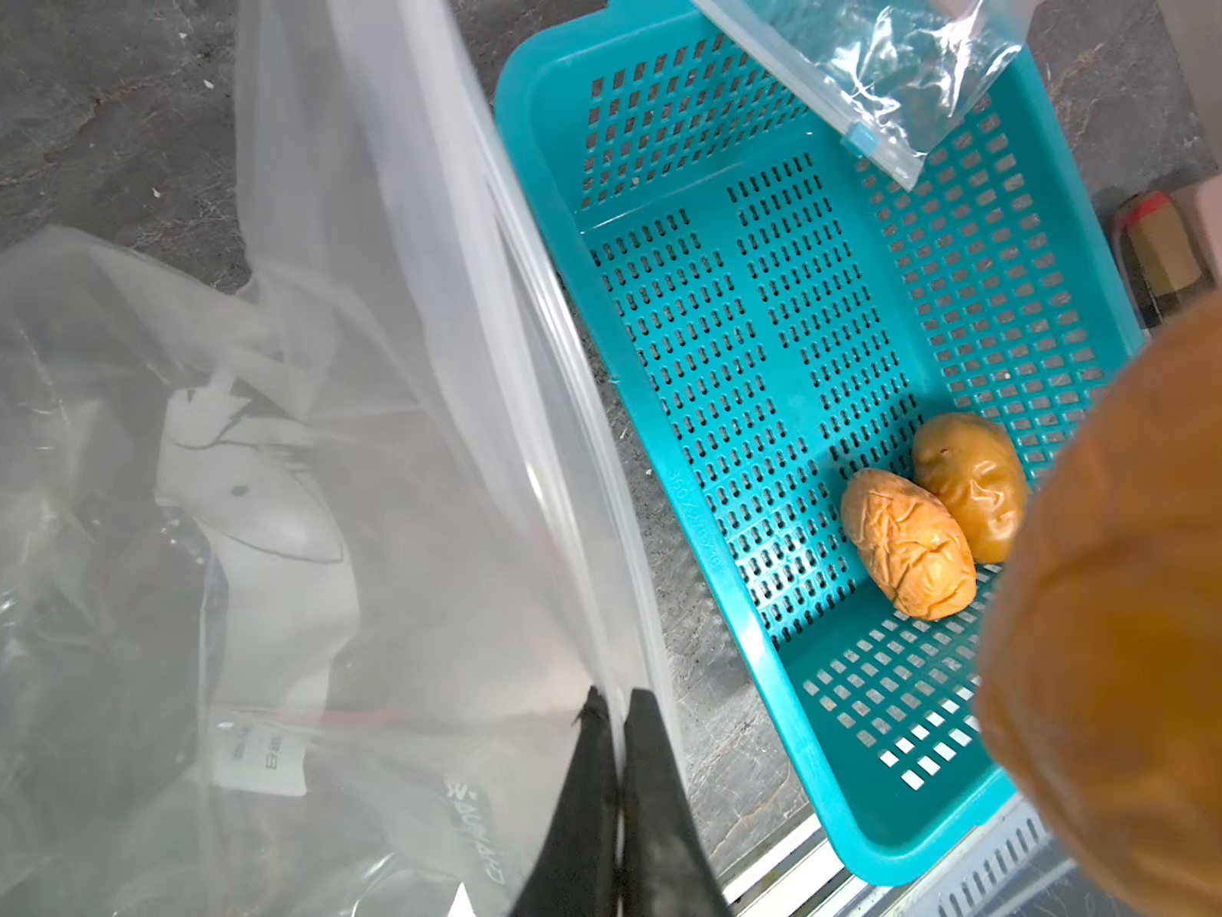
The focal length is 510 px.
Q: Range to the teal basket at pixel (805, 307)? No need to be exact.
A: Close to 33 cm.
Q: How far is it from the potato at pixel (902, 529) over to the teal basket at pixel (805, 307)? No need to be exact.
A: It comes to 14 cm.
Q: width check, the potato at pixel (902, 529) vs 3 cm: is it wider
True or false?
A: True
Q: Compute the depth of the potato at pixel (902, 529) in camera coordinates. No need to be exact.
A: Roughly 28 cm.
